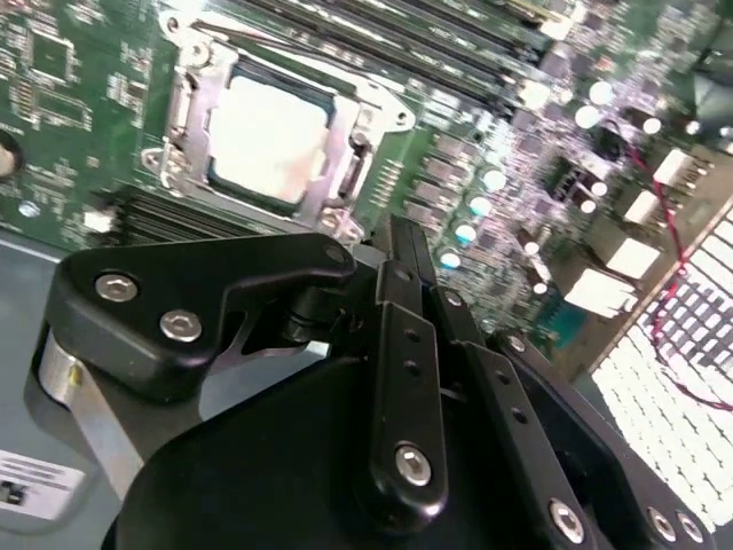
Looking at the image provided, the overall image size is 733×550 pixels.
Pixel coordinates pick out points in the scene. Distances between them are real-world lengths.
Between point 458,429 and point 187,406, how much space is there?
0.156 feet

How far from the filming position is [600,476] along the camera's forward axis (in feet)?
0.289

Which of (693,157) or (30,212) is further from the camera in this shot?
(30,212)

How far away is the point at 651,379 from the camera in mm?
166

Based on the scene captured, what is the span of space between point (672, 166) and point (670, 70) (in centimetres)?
3.6

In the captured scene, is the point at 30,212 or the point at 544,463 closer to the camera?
the point at 544,463

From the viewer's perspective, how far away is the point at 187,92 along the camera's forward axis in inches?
6.99

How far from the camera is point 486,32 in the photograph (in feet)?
0.541

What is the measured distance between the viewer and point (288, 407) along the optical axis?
7.1 centimetres

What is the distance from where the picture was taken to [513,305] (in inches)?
8.84

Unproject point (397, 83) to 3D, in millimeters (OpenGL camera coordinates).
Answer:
(13, 74, -176)

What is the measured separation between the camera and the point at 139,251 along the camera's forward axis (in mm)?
81

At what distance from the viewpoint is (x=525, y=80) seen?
0.527 feet

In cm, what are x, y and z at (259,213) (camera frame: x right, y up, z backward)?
(-4.7, 2.6, -20.4)

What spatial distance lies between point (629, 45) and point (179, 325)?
0.605 feet

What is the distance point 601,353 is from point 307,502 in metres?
0.173

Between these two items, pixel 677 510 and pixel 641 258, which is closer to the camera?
pixel 677 510

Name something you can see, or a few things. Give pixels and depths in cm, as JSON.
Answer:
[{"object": "cpu", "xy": [268, 139], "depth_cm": 18.3}]
